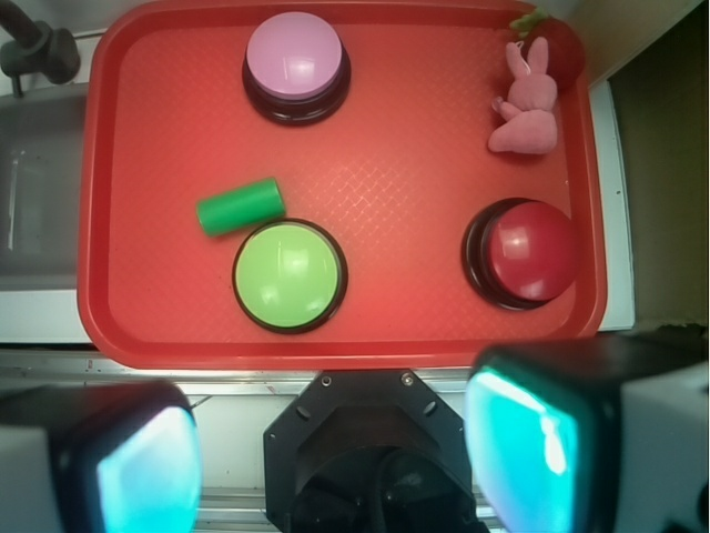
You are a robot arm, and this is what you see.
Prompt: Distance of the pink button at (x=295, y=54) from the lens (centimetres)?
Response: 26.1 cm

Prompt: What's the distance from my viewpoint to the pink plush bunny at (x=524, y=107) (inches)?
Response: 10.5 in

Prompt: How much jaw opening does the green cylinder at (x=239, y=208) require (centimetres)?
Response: 2.7 cm

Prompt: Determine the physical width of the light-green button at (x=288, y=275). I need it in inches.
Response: 3.2 in

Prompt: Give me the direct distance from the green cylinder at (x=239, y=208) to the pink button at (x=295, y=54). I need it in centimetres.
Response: 11.9 cm

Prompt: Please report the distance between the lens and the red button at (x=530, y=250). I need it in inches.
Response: 10.2 in

